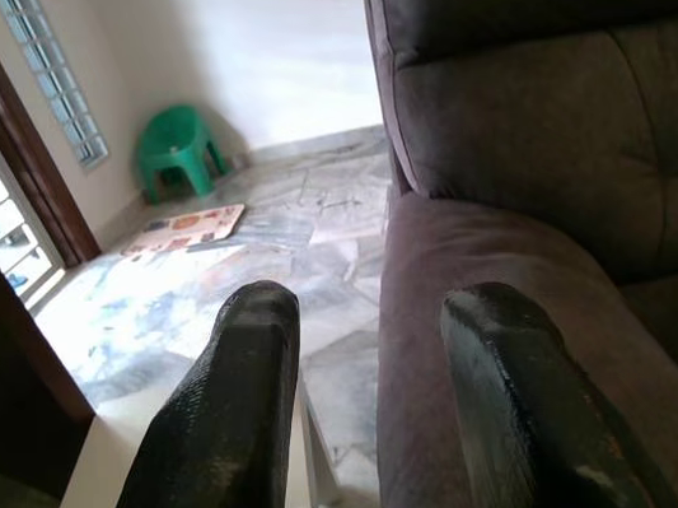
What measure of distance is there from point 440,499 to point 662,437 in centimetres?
15.3

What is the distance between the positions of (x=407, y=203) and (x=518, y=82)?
20.9 cm

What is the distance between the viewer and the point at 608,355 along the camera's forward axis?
0.403 m

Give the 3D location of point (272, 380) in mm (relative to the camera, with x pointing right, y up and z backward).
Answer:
(-9, -16, -66)

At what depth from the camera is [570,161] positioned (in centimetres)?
63.9

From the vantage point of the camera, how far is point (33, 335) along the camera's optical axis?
0.779 m

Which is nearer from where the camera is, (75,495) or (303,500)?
(303,500)

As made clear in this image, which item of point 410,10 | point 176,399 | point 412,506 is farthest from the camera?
point 410,10

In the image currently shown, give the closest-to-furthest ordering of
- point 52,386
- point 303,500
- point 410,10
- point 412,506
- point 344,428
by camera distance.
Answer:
point 412,506 → point 303,500 → point 410,10 → point 52,386 → point 344,428

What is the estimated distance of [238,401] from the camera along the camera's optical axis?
0.201 ft

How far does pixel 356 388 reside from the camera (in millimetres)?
1190

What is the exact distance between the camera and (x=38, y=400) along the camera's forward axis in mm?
814

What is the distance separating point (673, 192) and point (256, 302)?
2.323 ft

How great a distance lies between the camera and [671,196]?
0.644 metres

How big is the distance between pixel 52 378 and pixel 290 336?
2.795 ft

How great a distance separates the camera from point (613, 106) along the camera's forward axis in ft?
2.071

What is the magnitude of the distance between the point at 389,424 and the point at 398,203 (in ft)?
1.430

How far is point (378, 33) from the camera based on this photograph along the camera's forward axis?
28.18 inches

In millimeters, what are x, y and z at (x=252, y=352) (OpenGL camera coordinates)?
(-12, -13, -70)

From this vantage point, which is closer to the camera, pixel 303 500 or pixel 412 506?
pixel 412 506

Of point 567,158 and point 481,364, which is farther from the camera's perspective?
point 567,158

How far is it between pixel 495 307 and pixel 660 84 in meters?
0.686

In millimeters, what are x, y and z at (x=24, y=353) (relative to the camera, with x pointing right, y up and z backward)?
(-475, -150, -768)
